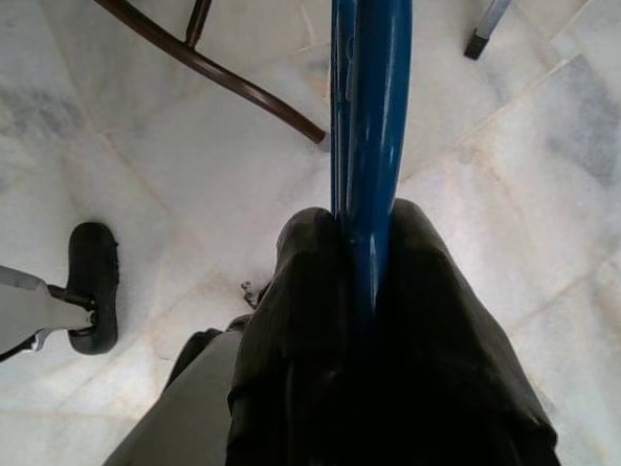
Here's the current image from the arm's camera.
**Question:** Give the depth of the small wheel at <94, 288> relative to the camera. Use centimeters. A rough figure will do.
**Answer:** 59 centimeters

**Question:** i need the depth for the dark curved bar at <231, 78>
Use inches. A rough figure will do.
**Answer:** 20 inches

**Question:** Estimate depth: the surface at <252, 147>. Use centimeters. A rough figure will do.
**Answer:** 62 centimeters

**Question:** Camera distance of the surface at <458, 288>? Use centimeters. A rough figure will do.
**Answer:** 6 centimeters

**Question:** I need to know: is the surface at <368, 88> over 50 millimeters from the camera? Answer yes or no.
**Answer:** yes

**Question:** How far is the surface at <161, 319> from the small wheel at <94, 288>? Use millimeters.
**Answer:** 102 millimeters

